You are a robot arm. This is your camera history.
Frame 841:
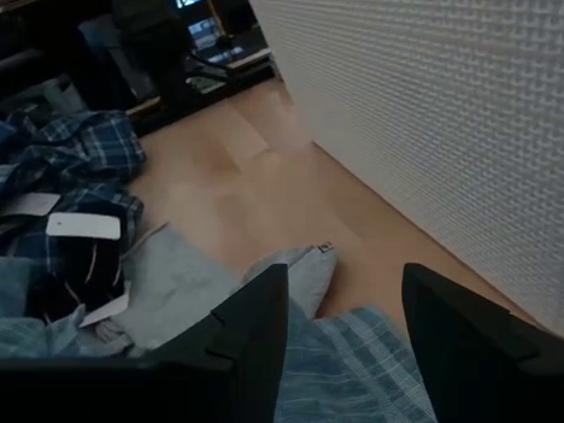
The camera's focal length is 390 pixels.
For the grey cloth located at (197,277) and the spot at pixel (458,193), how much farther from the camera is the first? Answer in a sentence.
It's 11.3 cm deeper.
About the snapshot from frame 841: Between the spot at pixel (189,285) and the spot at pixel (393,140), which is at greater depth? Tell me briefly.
the spot at pixel (189,285)
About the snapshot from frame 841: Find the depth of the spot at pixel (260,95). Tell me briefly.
Approximately 59.2 cm.
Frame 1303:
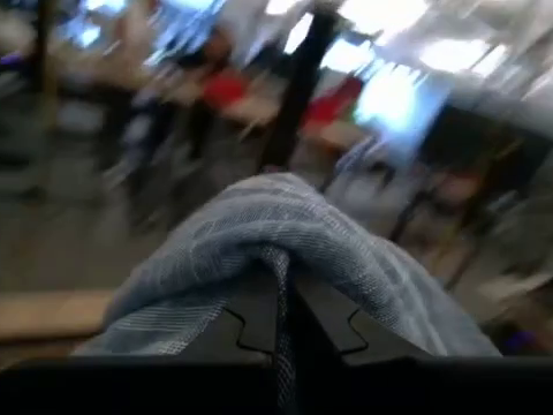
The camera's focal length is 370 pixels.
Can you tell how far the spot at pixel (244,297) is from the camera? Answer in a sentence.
That's 7.7 cm.
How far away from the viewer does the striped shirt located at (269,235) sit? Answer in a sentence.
The depth is 9.7 cm.
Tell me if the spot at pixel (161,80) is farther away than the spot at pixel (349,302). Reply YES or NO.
YES
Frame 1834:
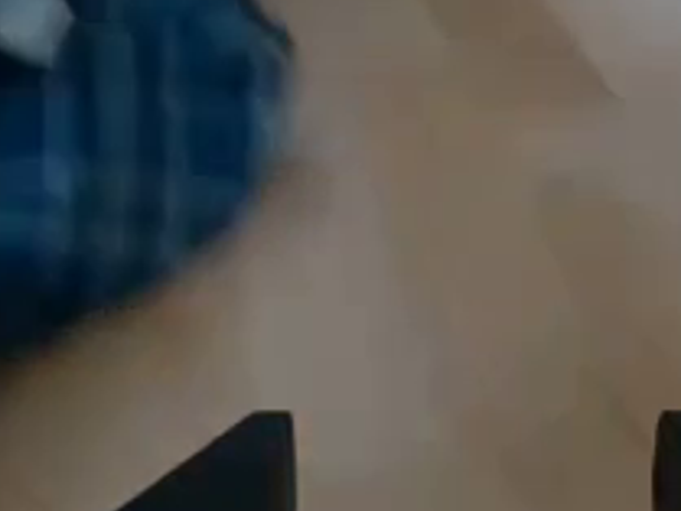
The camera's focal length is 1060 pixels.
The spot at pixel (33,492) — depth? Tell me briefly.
Roughly 25.2 cm.
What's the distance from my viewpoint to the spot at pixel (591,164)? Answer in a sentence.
It's roughly 31.5 cm from the lens.
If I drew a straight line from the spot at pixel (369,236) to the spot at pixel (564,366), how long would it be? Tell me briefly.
7.5 cm or so.
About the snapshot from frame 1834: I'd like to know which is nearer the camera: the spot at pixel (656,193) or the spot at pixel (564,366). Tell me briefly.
Looks like the spot at pixel (564,366).
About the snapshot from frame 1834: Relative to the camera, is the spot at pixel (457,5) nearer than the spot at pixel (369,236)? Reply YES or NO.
NO
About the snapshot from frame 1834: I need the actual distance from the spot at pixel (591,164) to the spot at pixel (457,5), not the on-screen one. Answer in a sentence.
They're about 11.3 cm apart.
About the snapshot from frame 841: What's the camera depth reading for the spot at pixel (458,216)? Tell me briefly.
Roughly 20.5 cm from the viewpoint.
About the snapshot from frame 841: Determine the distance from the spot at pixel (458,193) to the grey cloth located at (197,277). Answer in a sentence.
My estimate is 20.0 cm.
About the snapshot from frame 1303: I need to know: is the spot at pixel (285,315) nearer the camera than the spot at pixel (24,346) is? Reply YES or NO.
YES
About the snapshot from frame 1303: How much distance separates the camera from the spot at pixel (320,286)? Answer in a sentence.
That's 8.5 cm.
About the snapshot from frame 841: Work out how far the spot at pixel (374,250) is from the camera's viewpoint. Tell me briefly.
Around 27.2 cm.
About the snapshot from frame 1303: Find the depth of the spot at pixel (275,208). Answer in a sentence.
Its depth is about 10.3 cm.
